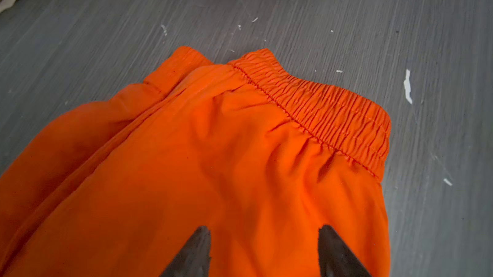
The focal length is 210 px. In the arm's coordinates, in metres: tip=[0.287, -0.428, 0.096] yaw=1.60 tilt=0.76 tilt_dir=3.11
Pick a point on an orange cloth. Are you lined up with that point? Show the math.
Orange cloth: at (246, 150)
Spot straight below the gripper: (255, 221)
Gap right in the image ≈ -0.007 m
Gap up in the image ≈ 0.047 m
Image right, in the arm's axes = (cos(yaw), sin(yaw)) = (cos(1.60), sin(1.60)) = (-0.029, 1.000)
Image up, in the arm's axes = (-sin(yaw), cos(yaw)) = (-1.000, -0.029)
Move = gap right × image right + gap up × image up = -0.007 × (-0.029, 1.000) + 0.047 × (-1.000, -0.029) = (-0.047, -0.008) m
Target = tip + move = (0.287, -0.428) + (-0.047, -0.008) = (0.240, -0.436) m
Length of the move = √((-0.047)² + (-0.008)²) = 0.048 m
Lined up (within 0.02 m)? 0.048 ≥ 0.02, so no
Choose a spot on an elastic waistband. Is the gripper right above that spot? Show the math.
Elastic waistband: at (344, 119)
Spot straight below the gripper: (255, 221)
Gap right in the image ≈ 0.074 m
Gap up in the image ≈ 0.072 m
Image right, in the arm's axes = (cos(yaw), sin(yaw)) = (cos(1.60), sin(1.60)) = (-0.029, 1.000)
Image up, in the arm's axes = (-sin(yaw), cos(yaw)) = (-1.000, -0.029)
Move = gap right × image right + gap up × image up = 0.074 × (-0.029, 1.000) + 0.072 × (-1.000, -0.029) = (-0.074, 0.072) m
Target = tip + move = (0.287, -0.428) + (-0.074, 0.072) = (0.213, -0.356) m
Length of the move = √((-0.074)² + 0.072²) = 0.103 m
Lined up (within 0.02 m)? 0.103 ≥ 0.02, so no
